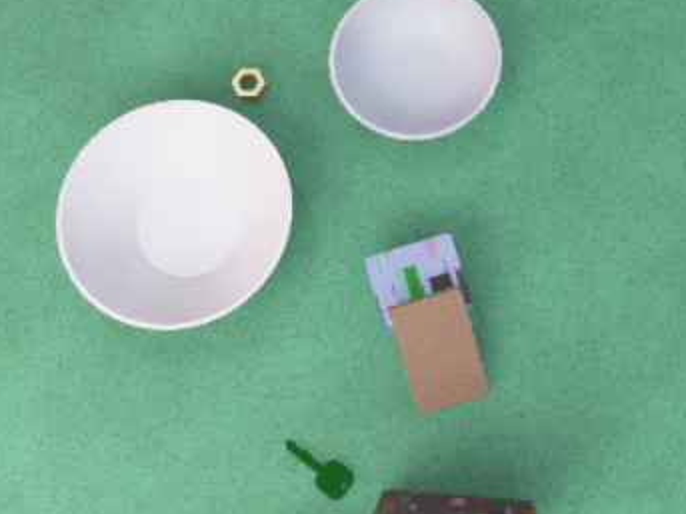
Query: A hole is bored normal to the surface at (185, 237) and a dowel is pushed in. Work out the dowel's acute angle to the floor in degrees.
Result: 90°
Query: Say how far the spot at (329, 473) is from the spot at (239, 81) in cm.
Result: 25.7 centimetres
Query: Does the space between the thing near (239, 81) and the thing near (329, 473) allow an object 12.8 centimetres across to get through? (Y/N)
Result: Y
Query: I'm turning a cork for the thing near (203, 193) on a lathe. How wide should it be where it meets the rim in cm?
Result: 13.8 centimetres
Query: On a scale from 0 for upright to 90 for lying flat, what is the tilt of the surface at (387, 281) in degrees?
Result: 90°
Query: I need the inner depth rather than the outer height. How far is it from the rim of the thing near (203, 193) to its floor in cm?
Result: 3.5 centimetres
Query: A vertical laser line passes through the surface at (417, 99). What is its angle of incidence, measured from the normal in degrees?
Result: 0°
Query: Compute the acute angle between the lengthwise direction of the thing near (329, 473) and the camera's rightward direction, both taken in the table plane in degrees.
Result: 38°
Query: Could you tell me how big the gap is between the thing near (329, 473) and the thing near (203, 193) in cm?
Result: 8.5 centimetres
